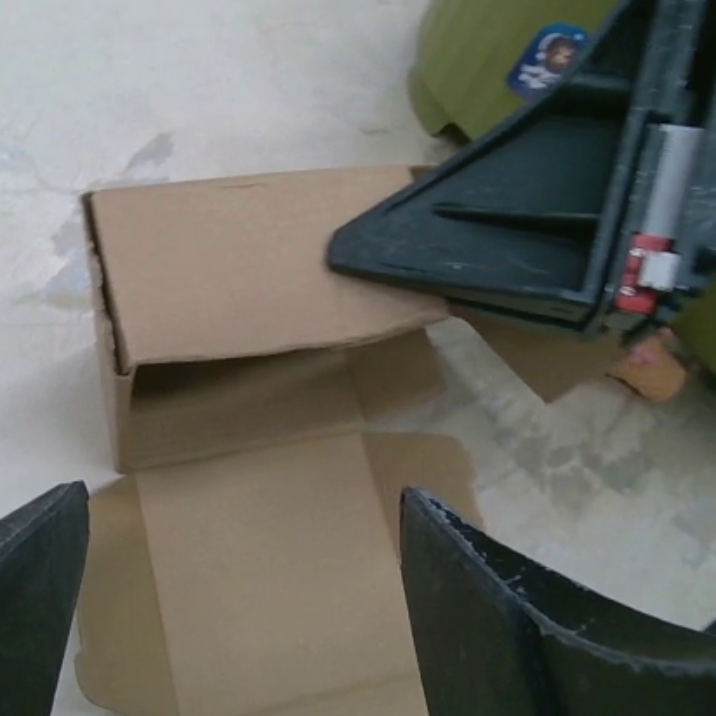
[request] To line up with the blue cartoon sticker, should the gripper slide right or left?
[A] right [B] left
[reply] [A] right
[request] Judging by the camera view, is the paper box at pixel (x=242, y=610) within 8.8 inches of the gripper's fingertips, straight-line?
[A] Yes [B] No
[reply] [A] Yes
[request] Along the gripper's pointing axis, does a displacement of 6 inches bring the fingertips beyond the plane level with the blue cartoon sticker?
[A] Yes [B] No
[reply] [B] No
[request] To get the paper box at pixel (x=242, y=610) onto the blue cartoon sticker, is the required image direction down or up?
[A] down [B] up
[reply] [B] up
